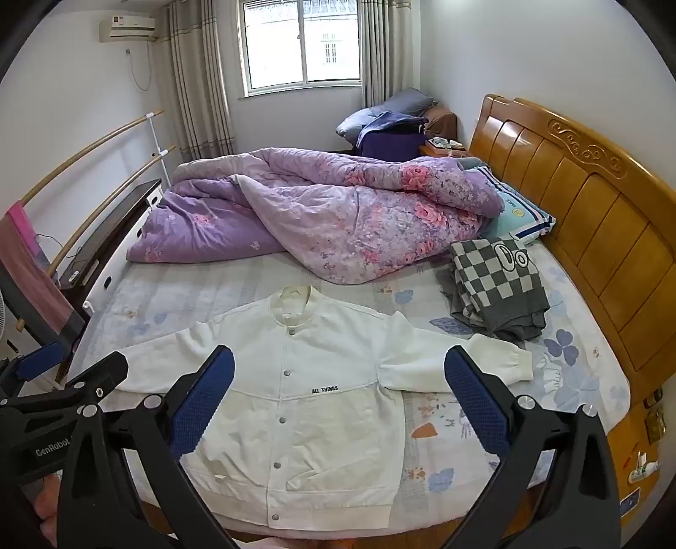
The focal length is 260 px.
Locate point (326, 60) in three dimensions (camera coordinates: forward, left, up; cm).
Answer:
(250.5, 14.9, 275.2)

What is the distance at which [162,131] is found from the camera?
8.198ft

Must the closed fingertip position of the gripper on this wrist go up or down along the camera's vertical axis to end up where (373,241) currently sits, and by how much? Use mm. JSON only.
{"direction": "up", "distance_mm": 150}

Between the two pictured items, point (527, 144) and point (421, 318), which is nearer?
point (421, 318)

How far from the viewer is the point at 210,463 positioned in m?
0.433

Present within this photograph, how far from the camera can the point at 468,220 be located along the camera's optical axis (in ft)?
3.005

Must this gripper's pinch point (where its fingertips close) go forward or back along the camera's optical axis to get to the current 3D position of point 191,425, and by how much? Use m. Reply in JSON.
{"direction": "back", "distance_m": 0.053}

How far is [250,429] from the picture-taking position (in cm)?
52.1

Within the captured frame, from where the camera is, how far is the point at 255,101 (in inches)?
107.65

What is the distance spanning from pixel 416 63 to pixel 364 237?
10.158 ft

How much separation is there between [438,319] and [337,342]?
1.055 feet

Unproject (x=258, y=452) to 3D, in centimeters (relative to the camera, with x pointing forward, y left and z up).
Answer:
(47.8, 18.2, -40.7)

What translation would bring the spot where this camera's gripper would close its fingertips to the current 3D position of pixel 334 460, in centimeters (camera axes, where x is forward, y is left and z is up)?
(34.5, 0.9, -37.4)

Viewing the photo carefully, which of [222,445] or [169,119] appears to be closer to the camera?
[222,445]

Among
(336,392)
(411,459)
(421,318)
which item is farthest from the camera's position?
(421,318)

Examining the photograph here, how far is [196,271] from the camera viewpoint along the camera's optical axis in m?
0.940

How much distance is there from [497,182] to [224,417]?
171.1 centimetres

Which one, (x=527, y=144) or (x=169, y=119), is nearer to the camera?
(x=527, y=144)

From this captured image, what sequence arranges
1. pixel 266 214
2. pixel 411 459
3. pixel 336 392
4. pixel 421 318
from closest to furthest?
pixel 411 459, pixel 336 392, pixel 421 318, pixel 266 214

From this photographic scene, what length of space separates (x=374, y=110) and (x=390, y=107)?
0.190 meters

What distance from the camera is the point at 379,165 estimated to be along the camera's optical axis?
1.022 meters

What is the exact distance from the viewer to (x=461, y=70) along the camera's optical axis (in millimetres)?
1619

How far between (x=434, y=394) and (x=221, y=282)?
793 millimetres

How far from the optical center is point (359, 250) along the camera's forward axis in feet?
2.859

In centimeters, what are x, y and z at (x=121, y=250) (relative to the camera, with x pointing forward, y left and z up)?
(160.9, 180.4, 20.6)

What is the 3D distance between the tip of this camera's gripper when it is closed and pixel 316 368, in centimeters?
55.9

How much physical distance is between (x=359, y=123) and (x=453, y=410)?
2.625 meters
